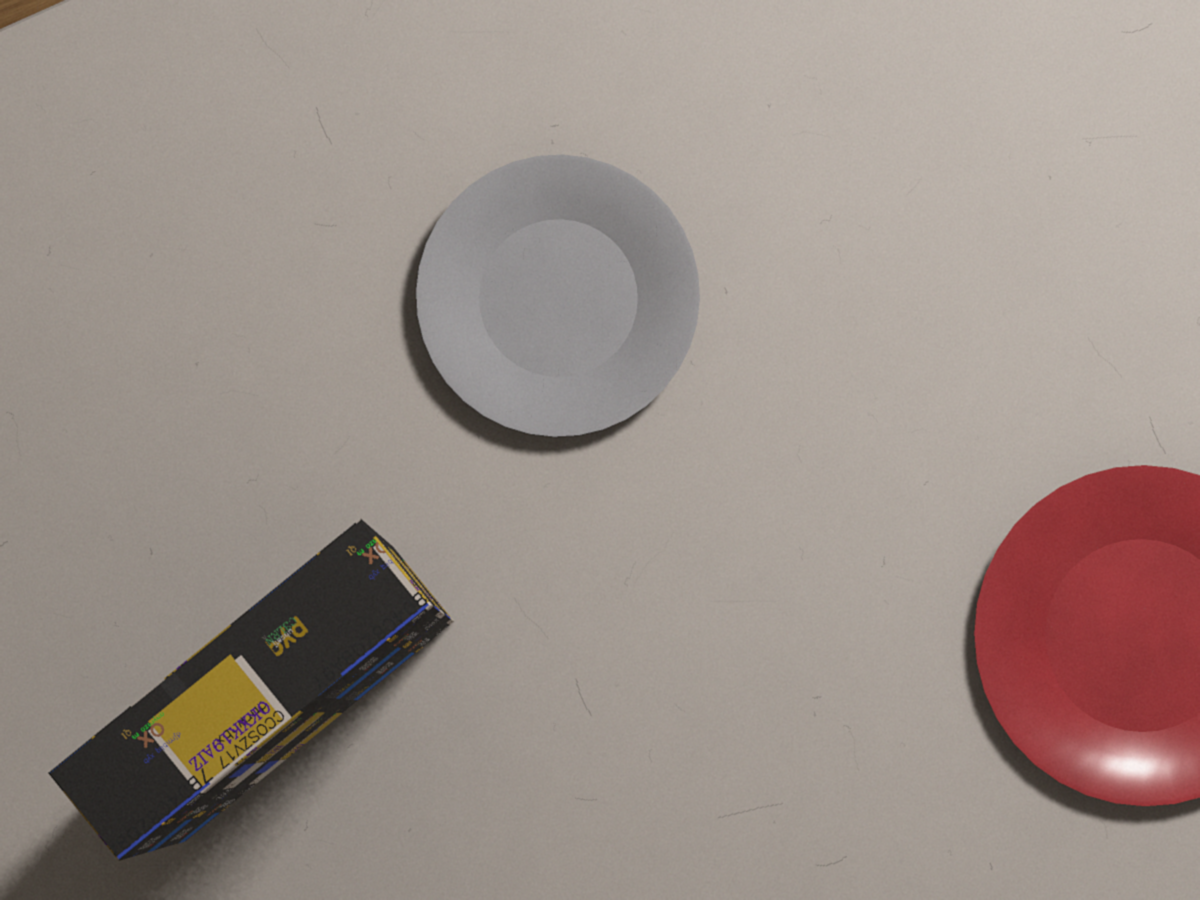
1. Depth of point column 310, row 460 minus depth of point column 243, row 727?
0.30 meters
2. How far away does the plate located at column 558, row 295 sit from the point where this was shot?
2.07 meters
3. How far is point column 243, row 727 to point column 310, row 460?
0.33 meters
